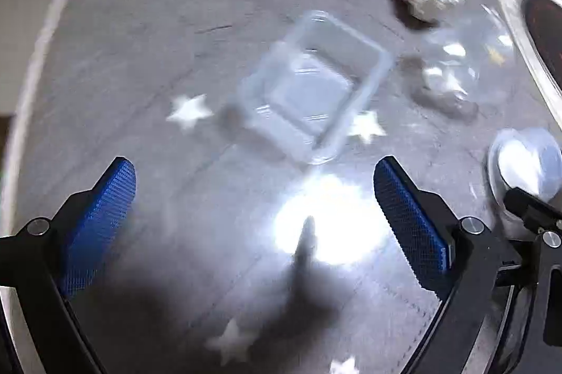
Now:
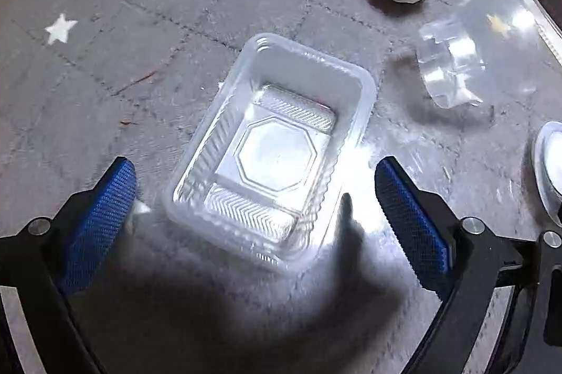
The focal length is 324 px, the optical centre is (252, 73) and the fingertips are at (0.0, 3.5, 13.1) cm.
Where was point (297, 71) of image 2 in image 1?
[339, 43]
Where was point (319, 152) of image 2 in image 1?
[340, 101]
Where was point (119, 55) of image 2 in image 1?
[201, 8]
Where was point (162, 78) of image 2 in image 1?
[234, 30]
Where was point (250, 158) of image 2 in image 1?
[291, 94]
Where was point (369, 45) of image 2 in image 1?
[389, 43]
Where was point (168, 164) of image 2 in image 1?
[232, 87]
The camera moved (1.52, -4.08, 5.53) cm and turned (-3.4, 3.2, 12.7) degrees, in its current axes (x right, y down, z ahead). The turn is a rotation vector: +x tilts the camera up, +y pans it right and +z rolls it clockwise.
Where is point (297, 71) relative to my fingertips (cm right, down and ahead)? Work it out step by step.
In image 1: (339, 43)
Lens distortion: small
Corrected for the turn = (339, 43) rotated by (3.4, -3.2, -12.7) degrees = (310, 8)
Parallax in y = 8 − 71 = -63 px
Pixels from centre = 8 − 73 = -65 px
Depth = (focal length × move down − pixels from centre × move ahead) / parallax = (324 × (-4.08) − (-65) × 5.53) / (-63) = (-1321.92 − (-359.45)) / (-63) = -962.47 / (-63) = 15.3 cm
Right of the camera = (x − centre x) × depth / focal length = (297 − 252) × 15.3 / 324 = 2.1 cm
Down from the camera = (y − centre y) × depth / focal length = (71 − 73) × 15.3 / 324 = -0.1 cm
Offset = (right, down, depth) − fingertips = (2.1, -0.1, 15.3) − (0.0, 3.5, 13.1) = (2.1, -3.6, 2.2) cm
Would the fingertips close on that exact spot? no
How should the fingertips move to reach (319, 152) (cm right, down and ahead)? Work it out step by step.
In image 1: (340, 101)
Lens distortion: small
Corrected for the turn = (340, 101) rotated by (3.4, -3.2, -12.7) degrees = (323, 64)
Parallax in y = 64 − 152 = -88 px
Pixels from centre = 64 − 73 = -9 px
Depth = (focal length × move down − pixels from centre × move ahead) / parallax = (324 × (-4.08) − (-9) × 5.53) / (-88) = (-1321.92 − (-49.77)) / (-88) = -1272.15 / (-88) = 14.5 cm
Right of the camera ≈ 3.1 cm
Down from the camera ≈ 3.7 cm
Offset = (right, down, depth) − fingertips = (3.1, 3.7, 14.5) − (0.0, 3.5, 13.1) = (3.1, 0.2, 1.4) cm
Would the fingertips close on that exact spot? maybe
